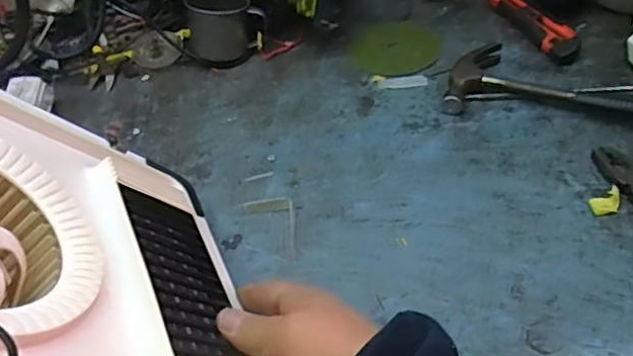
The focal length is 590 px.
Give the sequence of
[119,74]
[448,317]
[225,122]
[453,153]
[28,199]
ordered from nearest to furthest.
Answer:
[28,199] → [448,317] → [453,153] → [225,122] → [119,74]

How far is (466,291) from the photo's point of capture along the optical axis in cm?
45.3

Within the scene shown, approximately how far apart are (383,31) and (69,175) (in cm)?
43.7

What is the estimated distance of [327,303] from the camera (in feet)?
1.175

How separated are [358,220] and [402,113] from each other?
0.144 metres

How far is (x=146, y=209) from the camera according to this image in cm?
43.2

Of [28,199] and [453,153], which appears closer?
[28,199]

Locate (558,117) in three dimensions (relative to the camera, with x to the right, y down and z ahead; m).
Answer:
(0.239, -0.060, 0.572)

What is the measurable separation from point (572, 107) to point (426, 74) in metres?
0.155

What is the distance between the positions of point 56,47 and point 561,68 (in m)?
0.581

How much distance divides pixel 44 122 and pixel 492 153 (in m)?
0.377

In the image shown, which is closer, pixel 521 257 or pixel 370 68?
pixel 521 257

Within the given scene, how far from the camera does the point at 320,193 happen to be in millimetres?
538

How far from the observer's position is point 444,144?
560mm

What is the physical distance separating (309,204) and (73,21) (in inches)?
16.31

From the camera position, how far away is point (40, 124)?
418 mm

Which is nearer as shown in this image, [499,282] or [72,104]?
[499,282]

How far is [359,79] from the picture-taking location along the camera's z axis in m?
0.648

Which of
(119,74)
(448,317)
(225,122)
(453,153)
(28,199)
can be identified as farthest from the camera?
(119,74)

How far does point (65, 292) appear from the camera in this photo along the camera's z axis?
313 millimetres

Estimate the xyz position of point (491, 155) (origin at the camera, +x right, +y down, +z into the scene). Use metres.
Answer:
(0.163, -0.021, 0.543)

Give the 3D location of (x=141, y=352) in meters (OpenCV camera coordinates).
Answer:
(-0.093, 0.093, 0.317)

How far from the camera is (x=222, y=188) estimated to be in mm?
556
